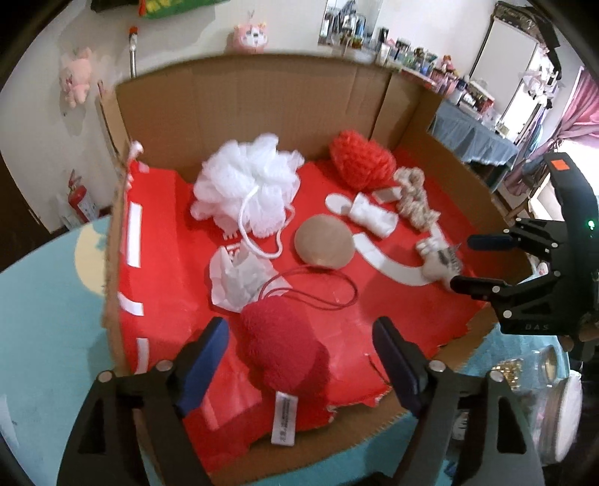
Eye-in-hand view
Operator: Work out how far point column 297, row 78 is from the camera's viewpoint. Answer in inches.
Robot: 7in
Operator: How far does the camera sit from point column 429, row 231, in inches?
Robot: 10in
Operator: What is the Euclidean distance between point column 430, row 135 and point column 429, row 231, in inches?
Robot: 5in
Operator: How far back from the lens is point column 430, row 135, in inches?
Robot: 9in
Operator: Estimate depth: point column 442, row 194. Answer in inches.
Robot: 10in
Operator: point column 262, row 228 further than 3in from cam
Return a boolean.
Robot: True
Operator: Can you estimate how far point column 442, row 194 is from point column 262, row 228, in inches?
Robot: 10in
